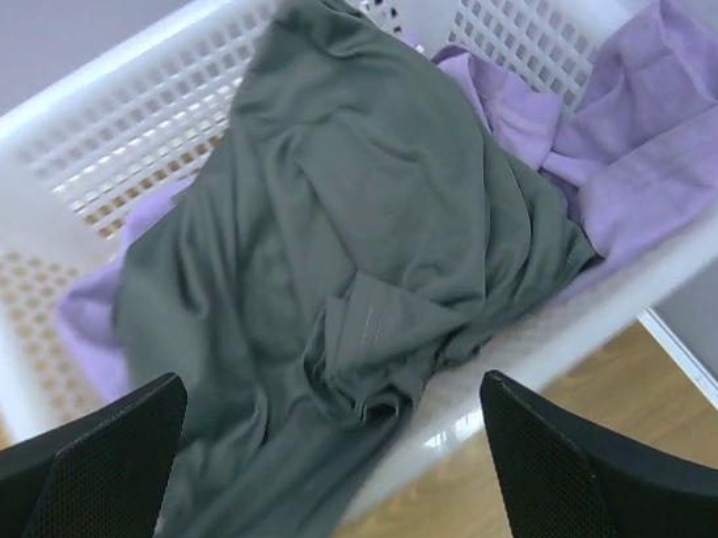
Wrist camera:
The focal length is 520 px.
Which is in closer range of the fingertips, the cloth at (355, 236) or the white basket at (33, 197)?
Answer: cloth
